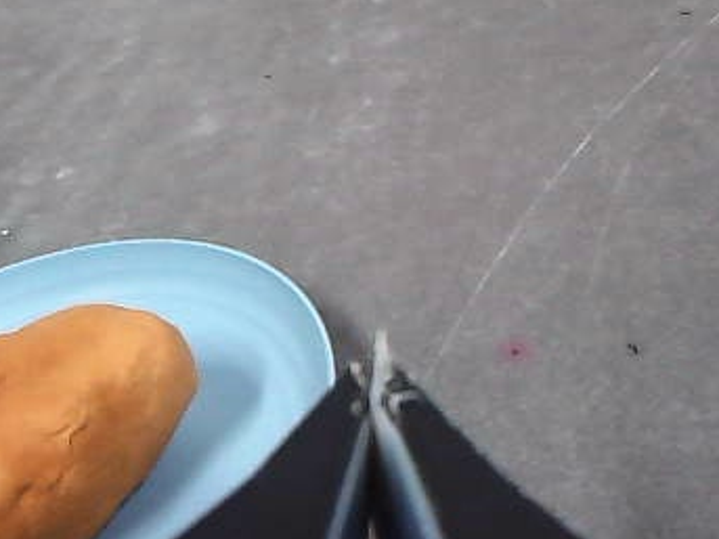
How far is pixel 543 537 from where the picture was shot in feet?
0.283

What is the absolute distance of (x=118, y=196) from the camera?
446mm

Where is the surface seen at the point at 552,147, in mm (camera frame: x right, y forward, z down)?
(83, 401, -52)

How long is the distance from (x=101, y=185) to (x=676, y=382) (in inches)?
11.37

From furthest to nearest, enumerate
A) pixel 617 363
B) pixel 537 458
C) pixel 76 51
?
pixel 76 51
pixel 617 363
pixel 537 458

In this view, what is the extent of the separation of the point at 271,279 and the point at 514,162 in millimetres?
127

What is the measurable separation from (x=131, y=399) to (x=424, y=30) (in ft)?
1.073

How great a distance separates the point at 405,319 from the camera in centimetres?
33.3

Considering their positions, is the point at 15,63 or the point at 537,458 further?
the point at 15,63

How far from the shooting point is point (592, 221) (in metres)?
0.355

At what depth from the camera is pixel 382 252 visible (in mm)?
368

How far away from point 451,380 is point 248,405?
0.218 ft

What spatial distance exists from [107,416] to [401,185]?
182 mm

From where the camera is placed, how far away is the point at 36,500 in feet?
0.814

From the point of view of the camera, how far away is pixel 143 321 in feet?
0.921

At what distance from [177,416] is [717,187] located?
0.703ft

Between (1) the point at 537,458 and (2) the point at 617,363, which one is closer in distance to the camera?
(1) the point at 537,458

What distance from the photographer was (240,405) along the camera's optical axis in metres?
0.313

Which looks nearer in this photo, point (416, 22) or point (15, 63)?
point (416, 22)

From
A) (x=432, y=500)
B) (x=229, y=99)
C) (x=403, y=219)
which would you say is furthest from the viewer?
(x=229, y=99)

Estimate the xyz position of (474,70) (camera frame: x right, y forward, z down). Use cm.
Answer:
(5.9, 47.5, -10.2)

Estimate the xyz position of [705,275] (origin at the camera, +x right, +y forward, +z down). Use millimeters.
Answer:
(116, 317, 2)

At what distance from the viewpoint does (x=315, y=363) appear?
0.993 ft
